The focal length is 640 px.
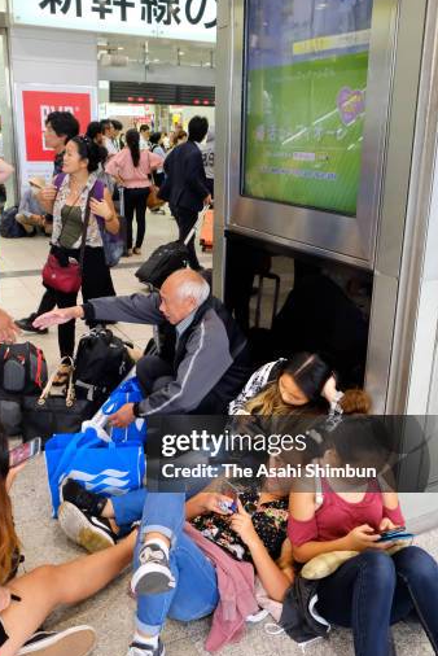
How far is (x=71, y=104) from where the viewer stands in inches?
353

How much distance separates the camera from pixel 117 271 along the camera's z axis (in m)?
7.32

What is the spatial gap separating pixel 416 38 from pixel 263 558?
5.63 feet

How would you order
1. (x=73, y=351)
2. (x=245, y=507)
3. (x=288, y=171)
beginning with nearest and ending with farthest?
(x=245, y=507) < (x=288, y=171) < (x=73, y=351)

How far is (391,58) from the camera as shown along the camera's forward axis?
2.09 meters

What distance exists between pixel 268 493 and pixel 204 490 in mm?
262

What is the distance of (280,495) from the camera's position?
7.79 ft

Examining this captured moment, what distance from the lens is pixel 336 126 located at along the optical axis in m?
2.50

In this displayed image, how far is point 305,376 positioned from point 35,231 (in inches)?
311

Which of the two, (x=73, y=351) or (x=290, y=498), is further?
(x=73, y=351)

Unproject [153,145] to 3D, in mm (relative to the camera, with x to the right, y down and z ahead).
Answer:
(-1268, -3527, 12333)

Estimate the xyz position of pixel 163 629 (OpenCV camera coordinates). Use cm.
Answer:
(-18, 100, 213)

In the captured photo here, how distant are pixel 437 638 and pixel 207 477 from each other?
1030 millimetres

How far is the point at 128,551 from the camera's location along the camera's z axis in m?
2.27

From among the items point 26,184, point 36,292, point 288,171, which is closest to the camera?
point 288,171

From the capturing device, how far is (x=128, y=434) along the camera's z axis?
2738 millimetres

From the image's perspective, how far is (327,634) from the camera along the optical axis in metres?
2.10

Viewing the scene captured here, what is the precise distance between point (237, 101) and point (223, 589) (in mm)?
2146

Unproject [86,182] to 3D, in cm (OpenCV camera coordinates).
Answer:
(-80, -87, 381)

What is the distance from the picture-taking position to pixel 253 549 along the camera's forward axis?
82.3 inches

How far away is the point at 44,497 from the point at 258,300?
1357 mm

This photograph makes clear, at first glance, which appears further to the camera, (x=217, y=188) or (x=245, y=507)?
(x=217, y=188)
